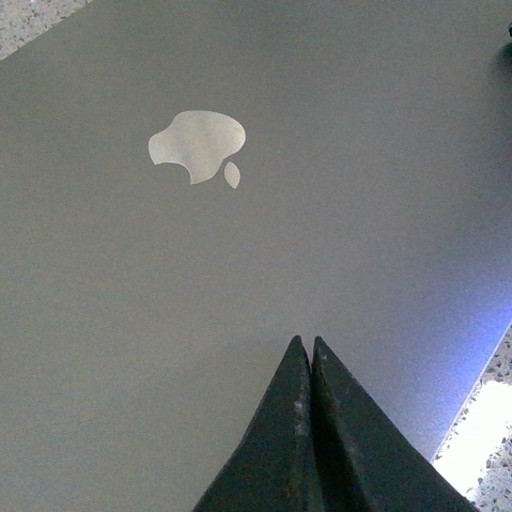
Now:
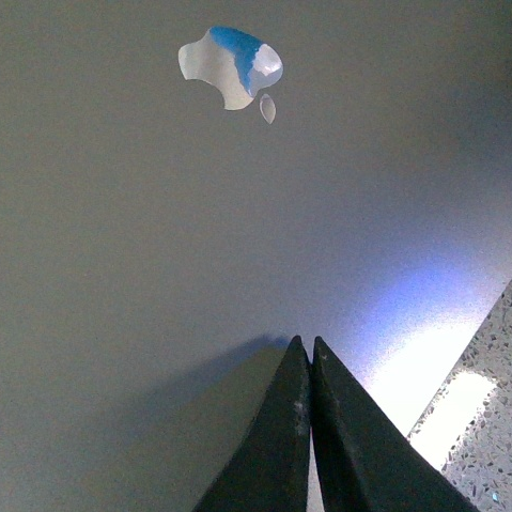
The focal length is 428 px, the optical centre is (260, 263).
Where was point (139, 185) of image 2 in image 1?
[133, 303]
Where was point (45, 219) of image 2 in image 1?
[62, 341]
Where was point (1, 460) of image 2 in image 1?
out of view
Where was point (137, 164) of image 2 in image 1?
[130, 286]
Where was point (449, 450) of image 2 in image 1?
hidden
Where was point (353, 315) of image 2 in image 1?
hidden
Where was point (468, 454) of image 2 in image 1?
hidden
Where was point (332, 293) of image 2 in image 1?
hidden
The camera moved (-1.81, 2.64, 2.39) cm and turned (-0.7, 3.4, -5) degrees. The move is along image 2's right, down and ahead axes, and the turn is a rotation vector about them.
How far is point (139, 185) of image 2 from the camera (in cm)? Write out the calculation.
In image 1: (133, 303)
Lens distortion: small
Corrected for the turn = (133, 303) rotated by (0.7, -3.4, 5) degrees = (102, 286)
Shift in y = 286 - 185 = 101 px
Pixels from centre = 286 - 263 = 23 px
Depth = (focal length × move down - pixels from centre × move ahead) / shift = (428 × 2.64 - 23 × 2.39) / 101 = (1129.92 - 54.97) / 101 = 1074.95 / 101 = 10.6 cm
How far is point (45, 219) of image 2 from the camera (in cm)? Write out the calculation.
In image 1: (62, 341)
Lens distortion: small
Corrected for the turn = (62, 341) rotated by (0.7, -3.4, 5) degrees = (25, 319)
Shift in y = 319 - 219 = 100 px
Pixels from centre = 319 - 263 = 56 px
Depth = (focal length × move down - pixels from centre × move ahead) / shift = (428 × 2.64 - 56 × 2.39) / 100 = (1129.92 - 133.84) / 100 = 996.08 / 100 = 10.0 cm
